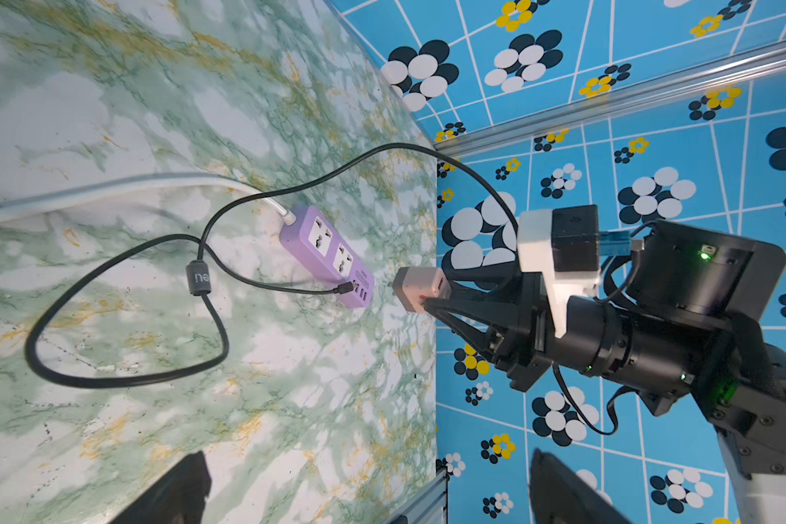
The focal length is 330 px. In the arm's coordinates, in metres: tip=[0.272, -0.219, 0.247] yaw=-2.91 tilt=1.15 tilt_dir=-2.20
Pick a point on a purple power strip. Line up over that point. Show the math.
Purple power strip: pixel (311, 240)
Spot straight below the gripper: (47, 403)
Offset right in the picture ≈ 0.198 m
Offset up in the picture ≈ 0.140 m
Picture right, in the arm's axes = (cos(yaw), sin(yaw)) = (cos(-2.91), sin(-2.91)) = (-0.973, -0.230)
Picture up, in the arm's axes = (-sin(yaw), cos(yaw)) = (0.230, -0.973)
Move = offset right × picture right + offset up × picture up = 0.198 × (-0.973, -0.230) + 0.140 × (0.230, -0.973) = (-0.160, -0.182) m
New position = tip + move = (0.272, -0.219) + (-0.160, -0.182) = (0.112, -0.401) m
Distance to move = √((-0.160)² + (-0.182)²) = 0.242 m
Lined up to begin with (within 0.02 m)? 0.242 ≥ 0.02, so no
